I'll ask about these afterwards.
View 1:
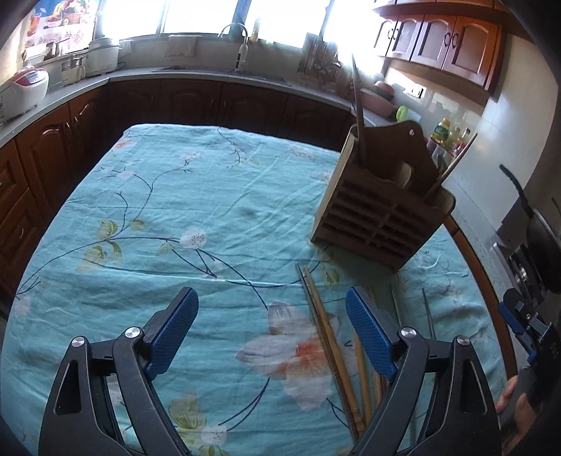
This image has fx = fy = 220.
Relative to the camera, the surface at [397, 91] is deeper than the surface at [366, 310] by 1157 millimetres.
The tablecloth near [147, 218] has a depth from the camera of 229 millimetres.
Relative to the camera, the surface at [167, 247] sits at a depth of 211 millimetres.
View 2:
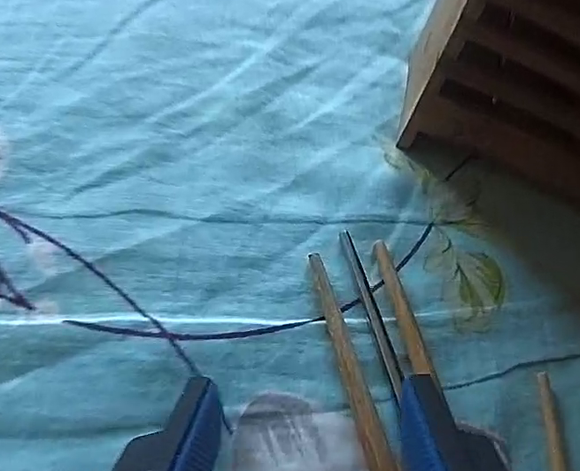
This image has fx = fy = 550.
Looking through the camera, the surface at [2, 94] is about 158 millimetres away.
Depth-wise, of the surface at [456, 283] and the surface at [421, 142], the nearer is the surface at [456, 283].
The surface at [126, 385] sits 122 millimetres from the camera.
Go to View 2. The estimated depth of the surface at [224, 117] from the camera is 173 millimetres.
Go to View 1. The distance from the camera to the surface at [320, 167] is 419 millimetres.
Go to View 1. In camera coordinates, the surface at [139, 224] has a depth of 219 millimetres.
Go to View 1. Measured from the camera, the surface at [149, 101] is 894 millimetres away.
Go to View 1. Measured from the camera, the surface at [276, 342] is 172 millimetres away.
